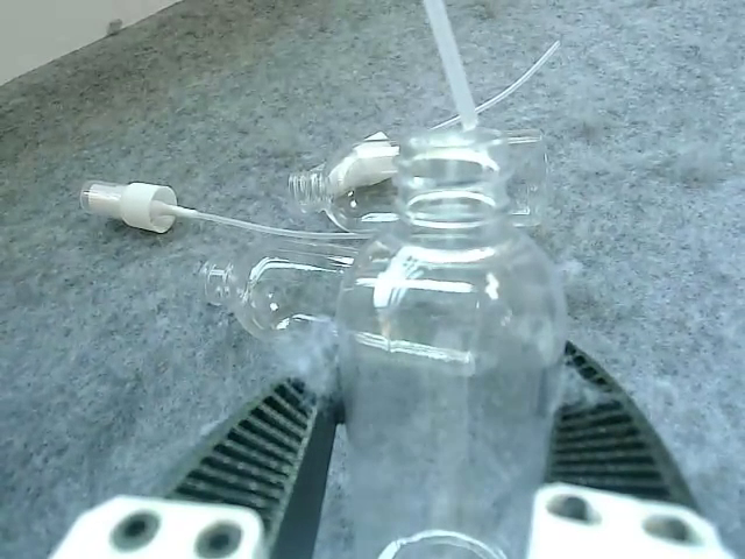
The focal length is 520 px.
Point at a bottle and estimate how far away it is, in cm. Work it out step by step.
Position in the image: (281, 290)
Edges: (211, 303), (341, 273)
Size in the image = sqrt((341 - 211)^2 + (303 - 273)^2) = 133 px
Real size ≈ 5.9 cm
Depth = focal length * real size / size in the image = 520 * 5.9 / 133 = 23.1 cm
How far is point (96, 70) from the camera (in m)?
0.37
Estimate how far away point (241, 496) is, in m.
0.09
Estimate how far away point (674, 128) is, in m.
0.27
